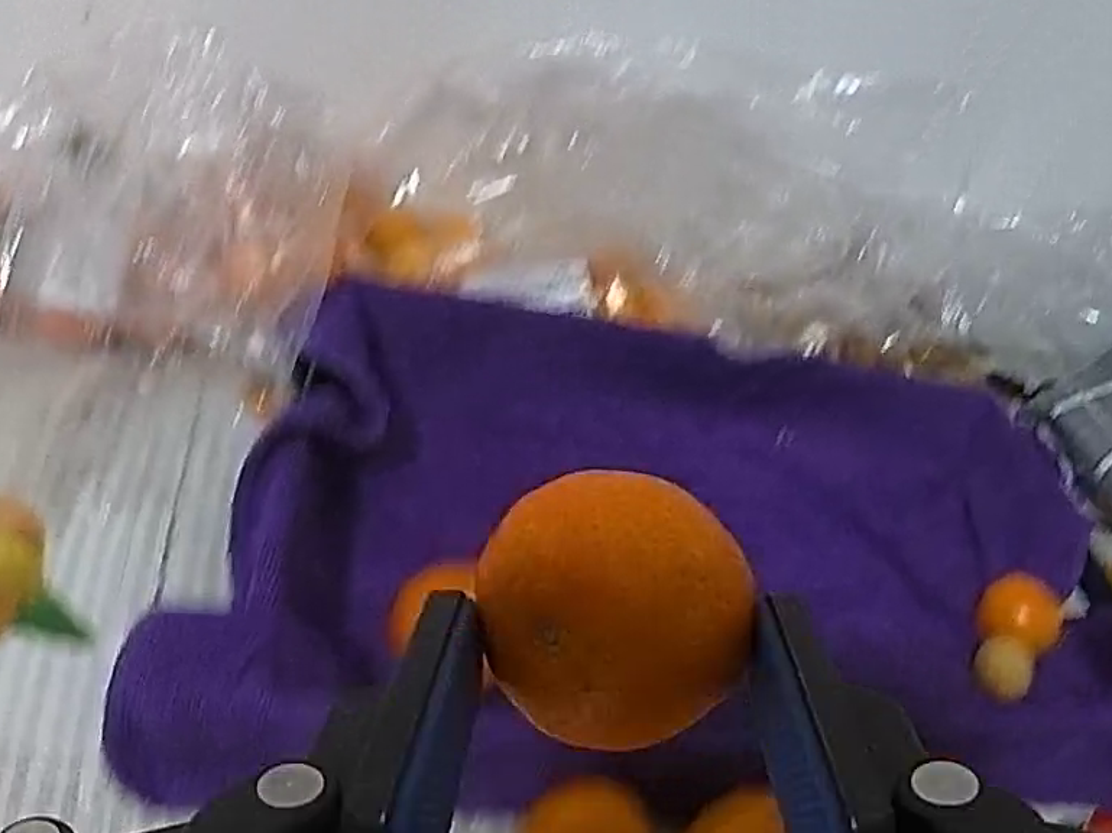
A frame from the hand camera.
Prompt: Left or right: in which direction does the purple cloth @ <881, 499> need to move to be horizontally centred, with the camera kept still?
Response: left

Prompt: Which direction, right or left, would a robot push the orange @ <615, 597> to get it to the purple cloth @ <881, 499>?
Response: right

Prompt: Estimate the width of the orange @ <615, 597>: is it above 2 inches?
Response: No.

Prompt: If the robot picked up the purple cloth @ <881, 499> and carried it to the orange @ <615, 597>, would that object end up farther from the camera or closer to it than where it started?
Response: closer

